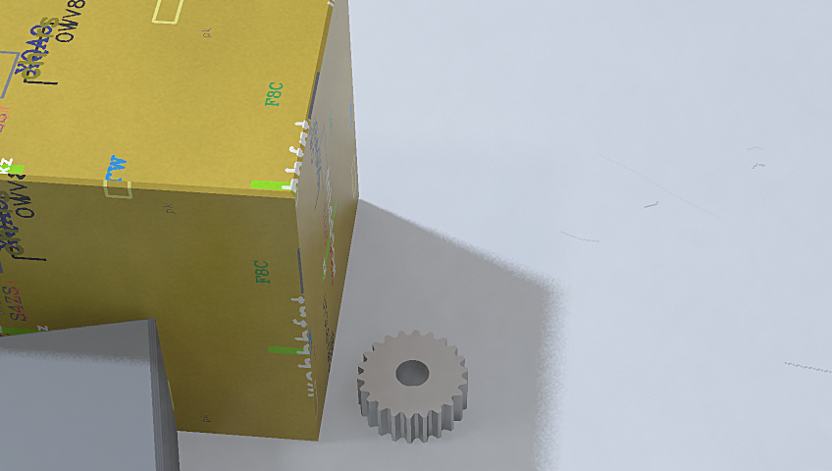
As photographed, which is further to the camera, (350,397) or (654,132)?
(654,132)

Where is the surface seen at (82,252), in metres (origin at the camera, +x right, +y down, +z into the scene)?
(-0.061, 0.003, 0.319)

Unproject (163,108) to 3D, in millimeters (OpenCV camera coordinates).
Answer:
(-46, -23, 317)

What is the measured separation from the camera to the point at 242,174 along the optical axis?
30.6cm

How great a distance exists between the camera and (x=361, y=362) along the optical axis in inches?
14.17

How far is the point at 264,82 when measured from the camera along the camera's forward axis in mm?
321

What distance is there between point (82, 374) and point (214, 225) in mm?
39

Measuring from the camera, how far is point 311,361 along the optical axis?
338mm

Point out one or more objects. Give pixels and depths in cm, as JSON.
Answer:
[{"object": "gear", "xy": [408, 402], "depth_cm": 35.3}]

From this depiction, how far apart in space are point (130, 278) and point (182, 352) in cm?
2.3

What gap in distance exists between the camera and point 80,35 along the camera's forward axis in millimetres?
330

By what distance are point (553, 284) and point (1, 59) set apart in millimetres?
130

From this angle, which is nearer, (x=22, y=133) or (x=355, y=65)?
(x=22, y=133)

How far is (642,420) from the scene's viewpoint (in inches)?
14.17

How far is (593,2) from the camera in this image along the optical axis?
44.8 cm

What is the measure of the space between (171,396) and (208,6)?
0.257 ft

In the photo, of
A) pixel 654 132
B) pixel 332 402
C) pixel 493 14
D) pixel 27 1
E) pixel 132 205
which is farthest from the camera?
pixel 493 14

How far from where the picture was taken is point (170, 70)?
1.062 ft
